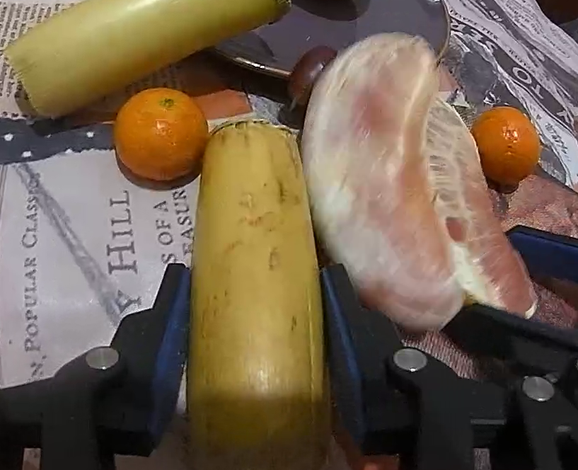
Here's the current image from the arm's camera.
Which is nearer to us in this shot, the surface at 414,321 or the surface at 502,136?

The surface at 414,321.

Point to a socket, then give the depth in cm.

I'd need a view that shows the socket, and this one doesn't.

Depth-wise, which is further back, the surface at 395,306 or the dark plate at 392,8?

The dark plate at 392,8.

